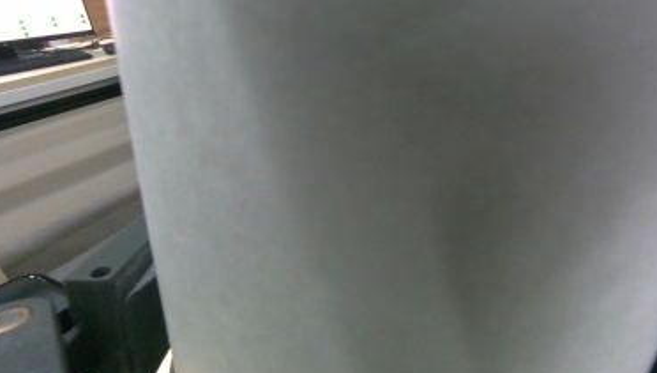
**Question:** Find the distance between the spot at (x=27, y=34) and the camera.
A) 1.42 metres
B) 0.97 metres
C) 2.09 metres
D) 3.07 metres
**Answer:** A

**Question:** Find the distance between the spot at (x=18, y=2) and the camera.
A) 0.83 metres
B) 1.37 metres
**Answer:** B

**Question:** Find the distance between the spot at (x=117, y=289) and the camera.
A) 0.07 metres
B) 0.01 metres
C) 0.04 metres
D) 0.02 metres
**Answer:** A

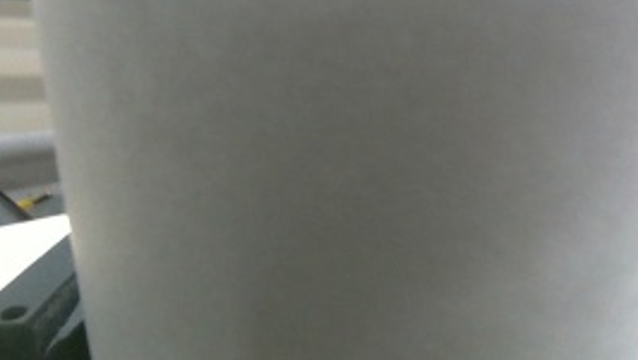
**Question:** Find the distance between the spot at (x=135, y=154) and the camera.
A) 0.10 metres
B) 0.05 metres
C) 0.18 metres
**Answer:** B

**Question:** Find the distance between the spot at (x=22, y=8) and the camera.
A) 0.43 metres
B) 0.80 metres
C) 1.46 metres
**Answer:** C

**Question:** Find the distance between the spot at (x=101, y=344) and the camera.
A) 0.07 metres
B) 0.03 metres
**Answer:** A

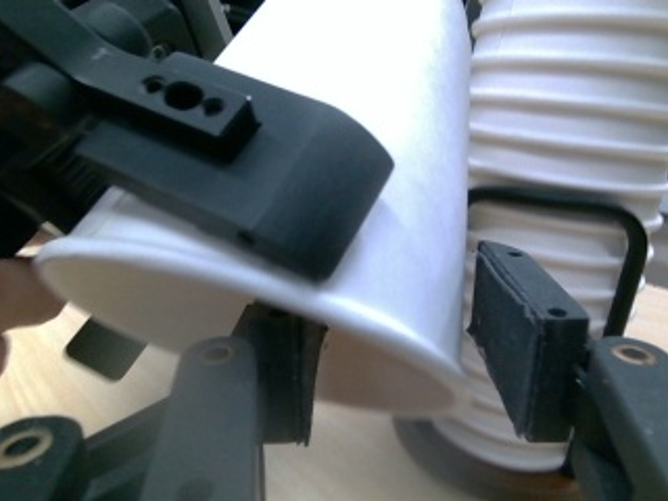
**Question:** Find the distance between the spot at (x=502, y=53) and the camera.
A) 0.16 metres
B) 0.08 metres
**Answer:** A

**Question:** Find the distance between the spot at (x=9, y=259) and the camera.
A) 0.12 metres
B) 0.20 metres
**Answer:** A

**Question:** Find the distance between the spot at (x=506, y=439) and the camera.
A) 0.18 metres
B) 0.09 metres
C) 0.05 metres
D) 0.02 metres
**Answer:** A

